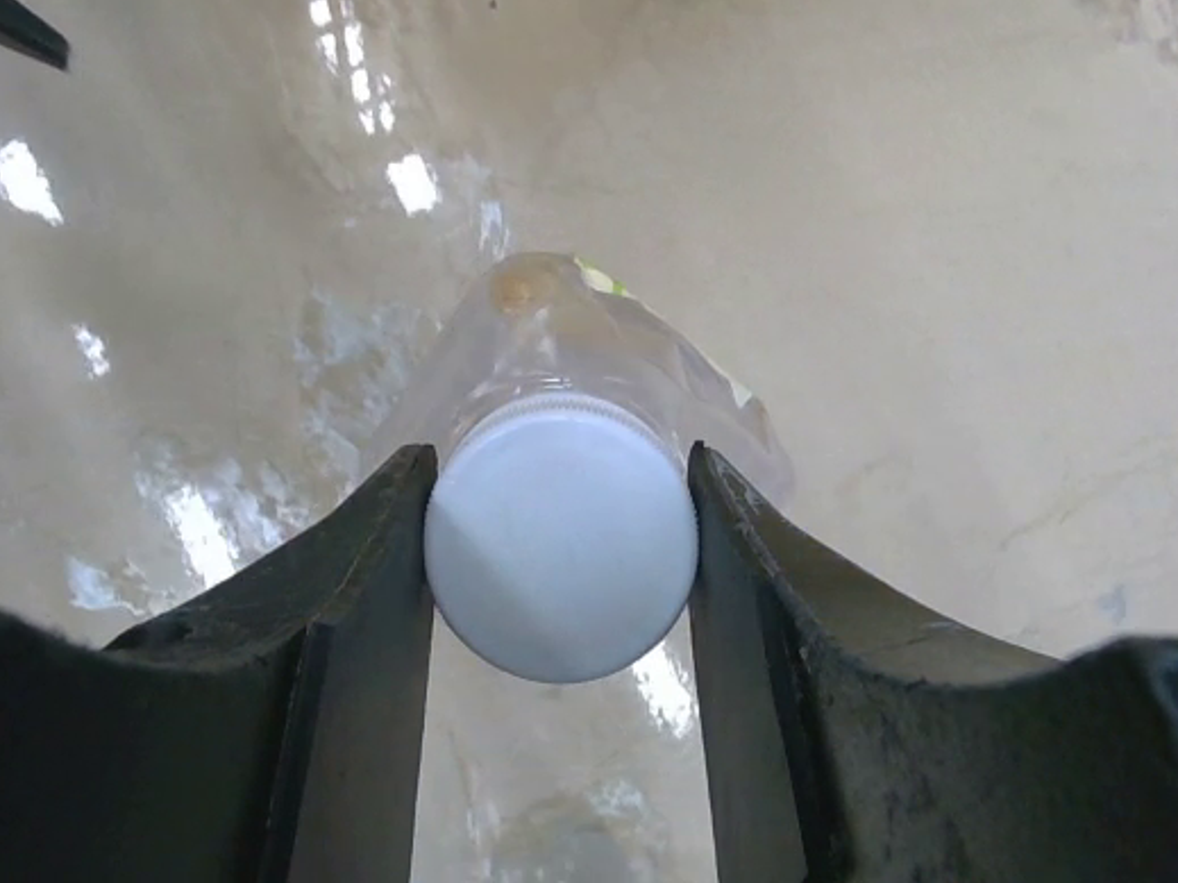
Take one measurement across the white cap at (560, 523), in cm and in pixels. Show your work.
Actual size ≈ 4.1 cm
Edges: (560, 393), (560, 682)
Size in pixels = 682 − 393 = 289 px
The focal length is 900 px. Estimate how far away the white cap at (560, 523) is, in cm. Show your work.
Depth = focal length × actual size ÷ size in pixels = 900 × 4.1 ÷ 289 = 12.8 cm
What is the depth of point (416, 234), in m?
0.37
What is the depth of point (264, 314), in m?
0.36
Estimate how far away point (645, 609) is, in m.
0.13
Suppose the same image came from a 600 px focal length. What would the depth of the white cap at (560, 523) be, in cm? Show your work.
Depth = focal length × actual size ÷ size in pixels = 600 × 4.1 ÷ 289 = 8.5 cm
